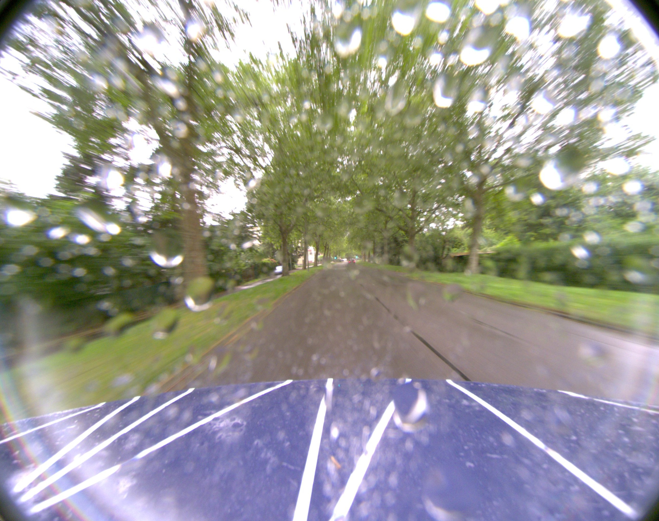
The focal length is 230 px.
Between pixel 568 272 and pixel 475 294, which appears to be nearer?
pixel 475 294

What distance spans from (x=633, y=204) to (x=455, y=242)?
40.0 metres

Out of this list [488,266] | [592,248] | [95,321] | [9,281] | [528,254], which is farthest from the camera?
[488,266]

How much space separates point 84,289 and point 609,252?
23.7 meters

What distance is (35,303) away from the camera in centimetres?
763

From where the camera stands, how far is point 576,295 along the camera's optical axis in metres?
7.07

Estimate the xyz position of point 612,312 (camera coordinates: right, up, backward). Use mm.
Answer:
(6365, -1109, -5224)

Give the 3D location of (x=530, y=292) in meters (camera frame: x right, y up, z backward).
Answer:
(6.92, -1.02, -8.00)

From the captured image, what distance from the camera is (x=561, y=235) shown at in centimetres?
3250

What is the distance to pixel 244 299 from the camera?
349 inches

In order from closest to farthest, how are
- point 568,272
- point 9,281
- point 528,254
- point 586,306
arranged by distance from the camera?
point 586,306 < point 9,281 < point 568,272 < point 528,254

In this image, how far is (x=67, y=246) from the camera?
797 centimetres

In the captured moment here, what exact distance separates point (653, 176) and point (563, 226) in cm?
3547

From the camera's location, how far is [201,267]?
24.2ft

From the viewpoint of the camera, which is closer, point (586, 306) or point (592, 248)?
point (586, 306)

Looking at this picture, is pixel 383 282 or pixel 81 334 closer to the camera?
pixel 81 334

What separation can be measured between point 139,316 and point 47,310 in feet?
12.3

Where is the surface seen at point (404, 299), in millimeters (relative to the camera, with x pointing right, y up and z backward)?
(2844, -1386, -8897)

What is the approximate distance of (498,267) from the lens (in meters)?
19.0

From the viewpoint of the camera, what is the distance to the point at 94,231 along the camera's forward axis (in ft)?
31.2

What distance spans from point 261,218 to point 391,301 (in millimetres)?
13386

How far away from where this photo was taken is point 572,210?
3219 centimetres

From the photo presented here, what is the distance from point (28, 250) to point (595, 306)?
16.2 m
